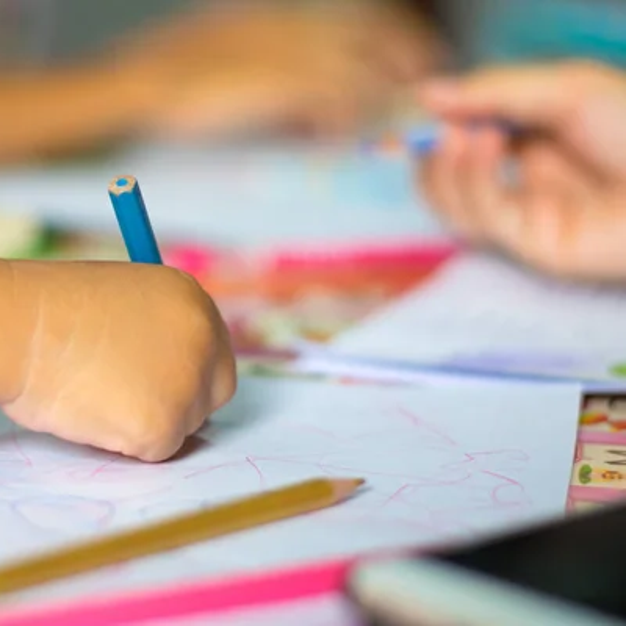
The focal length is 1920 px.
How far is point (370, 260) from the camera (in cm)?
78.3
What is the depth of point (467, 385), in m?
0.611
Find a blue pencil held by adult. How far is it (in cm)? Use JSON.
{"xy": [423, 140], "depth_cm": 80.0}
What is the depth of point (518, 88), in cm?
77.4
